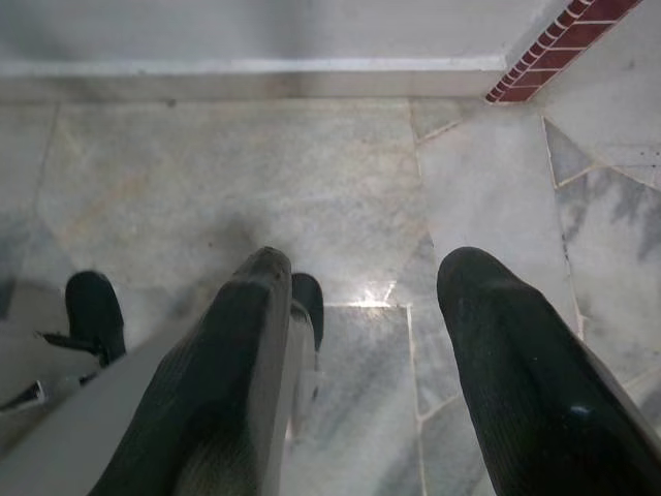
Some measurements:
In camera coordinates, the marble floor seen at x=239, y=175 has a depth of 0.67 m.
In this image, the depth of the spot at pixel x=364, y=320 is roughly 0.64 m.
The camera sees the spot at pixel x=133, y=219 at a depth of 0.66 m.
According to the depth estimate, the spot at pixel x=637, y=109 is 0.69 m from the camera.
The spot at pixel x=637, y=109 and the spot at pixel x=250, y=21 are 0.62 m apart.
